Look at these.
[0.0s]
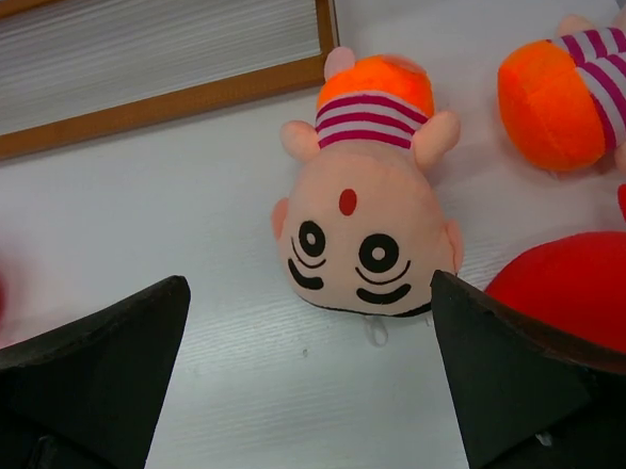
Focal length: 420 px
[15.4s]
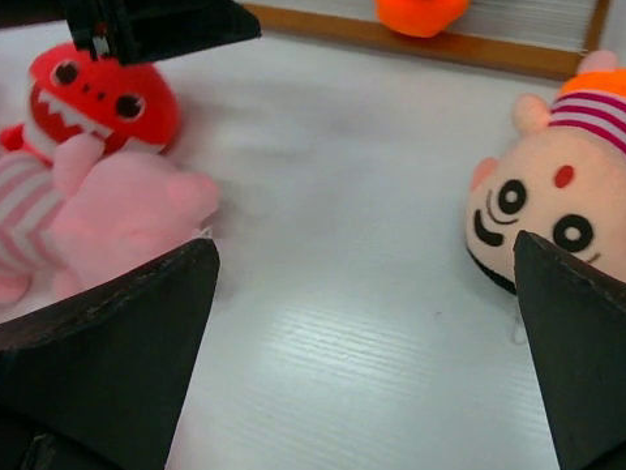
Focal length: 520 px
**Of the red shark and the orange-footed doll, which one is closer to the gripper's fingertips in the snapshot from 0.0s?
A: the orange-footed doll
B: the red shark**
A

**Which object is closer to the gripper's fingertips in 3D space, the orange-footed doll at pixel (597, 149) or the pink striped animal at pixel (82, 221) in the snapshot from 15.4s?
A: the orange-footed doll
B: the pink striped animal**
A

